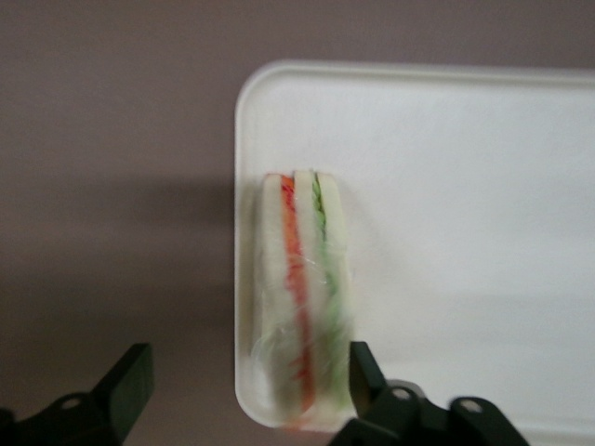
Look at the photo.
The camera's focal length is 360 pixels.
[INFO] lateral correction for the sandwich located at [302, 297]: Right: 0.013m.
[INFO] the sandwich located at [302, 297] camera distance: 0.168m.
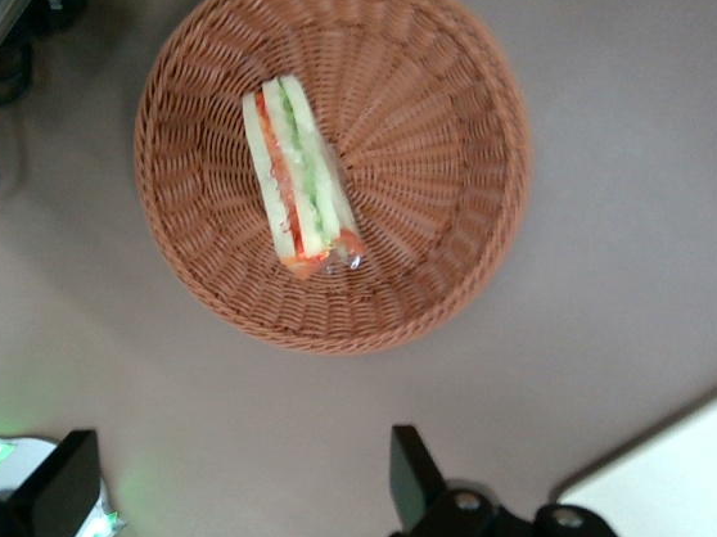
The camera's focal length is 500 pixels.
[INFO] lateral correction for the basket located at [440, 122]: Right: 0.114m.
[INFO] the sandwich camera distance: 0.343m.
